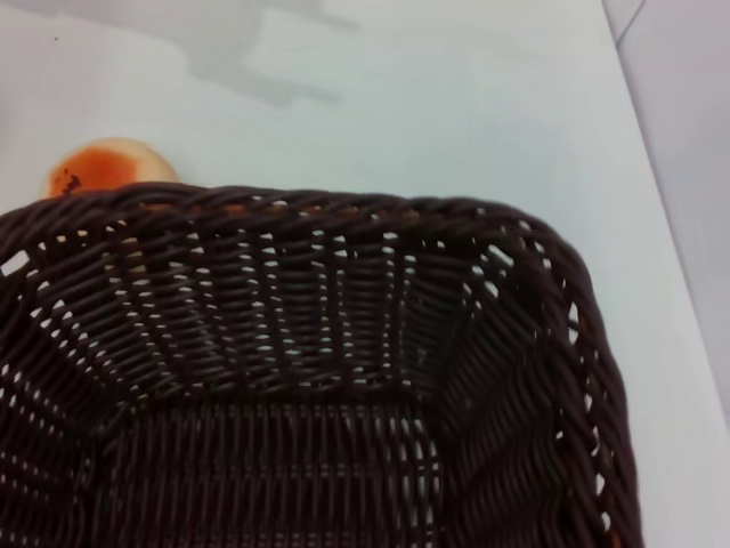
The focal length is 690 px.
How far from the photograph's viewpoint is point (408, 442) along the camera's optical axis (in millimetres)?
337

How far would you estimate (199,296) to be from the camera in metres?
0.283

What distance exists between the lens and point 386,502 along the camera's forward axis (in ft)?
1.057

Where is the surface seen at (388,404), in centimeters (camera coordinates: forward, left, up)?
(34.6, -0.8, -6.5)

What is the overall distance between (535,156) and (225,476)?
270mm

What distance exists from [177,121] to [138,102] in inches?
1.13

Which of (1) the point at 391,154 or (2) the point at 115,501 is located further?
(1) the point at 391,154

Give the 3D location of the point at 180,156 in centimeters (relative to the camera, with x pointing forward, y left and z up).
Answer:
(41.4, 11.4, 7.1)

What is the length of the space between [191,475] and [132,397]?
1.87 inches

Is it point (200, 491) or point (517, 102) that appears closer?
point (200, 491)

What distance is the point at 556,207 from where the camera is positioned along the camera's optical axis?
425 mm

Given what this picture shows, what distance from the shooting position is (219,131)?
424 millimetres

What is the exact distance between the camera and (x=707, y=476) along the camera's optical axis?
35.6cm

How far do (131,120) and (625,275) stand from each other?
0.311 metres

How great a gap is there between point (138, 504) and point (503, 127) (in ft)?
1.010

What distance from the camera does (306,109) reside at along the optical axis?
0.437 metres

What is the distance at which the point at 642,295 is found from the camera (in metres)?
0.404

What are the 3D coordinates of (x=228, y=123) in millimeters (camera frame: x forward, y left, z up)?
(427, 89, 93)

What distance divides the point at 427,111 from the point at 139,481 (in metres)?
0.277

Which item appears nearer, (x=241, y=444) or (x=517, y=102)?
(x=241, y=444)

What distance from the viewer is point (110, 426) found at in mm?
328
